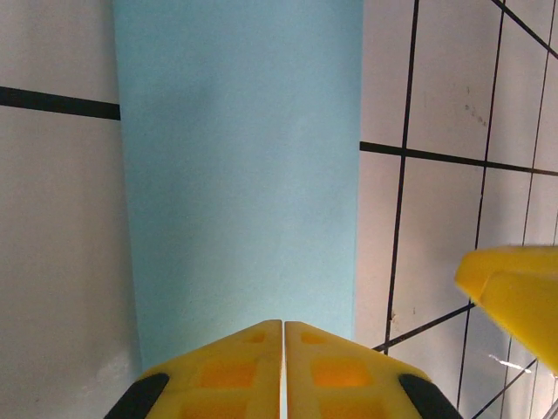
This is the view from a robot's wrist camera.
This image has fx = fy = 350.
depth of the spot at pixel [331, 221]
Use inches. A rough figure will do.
approx. 6 inches
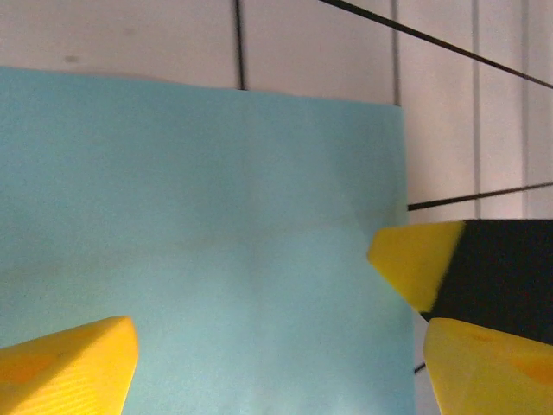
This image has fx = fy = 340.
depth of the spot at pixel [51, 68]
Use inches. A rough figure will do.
approx. 4 inches
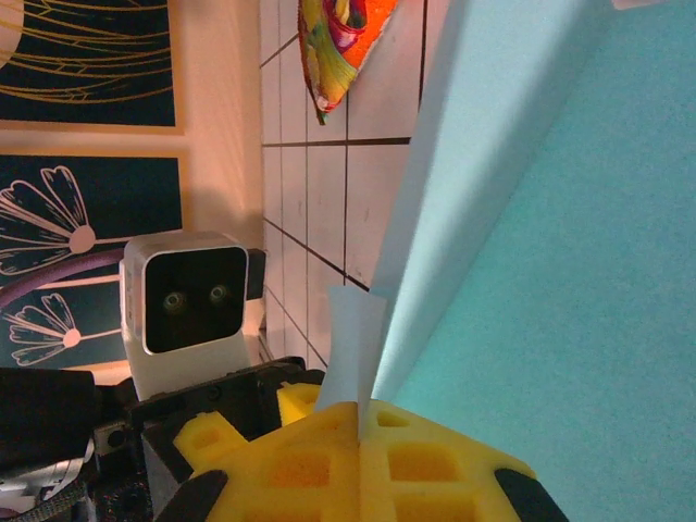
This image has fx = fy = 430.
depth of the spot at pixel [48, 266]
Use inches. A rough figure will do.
approx. 23 inches
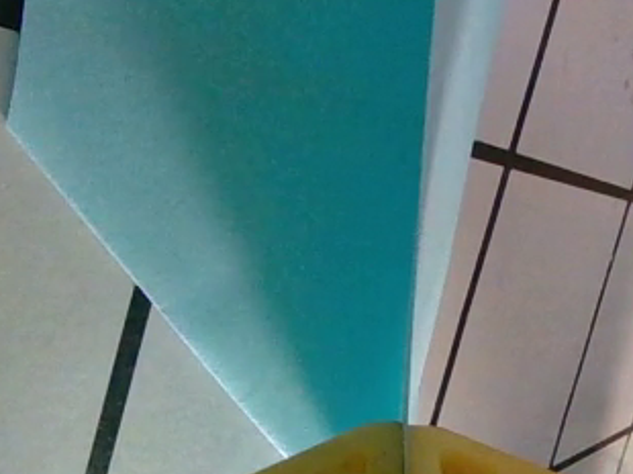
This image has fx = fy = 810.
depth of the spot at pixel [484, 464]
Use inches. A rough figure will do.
approx. 3 inches
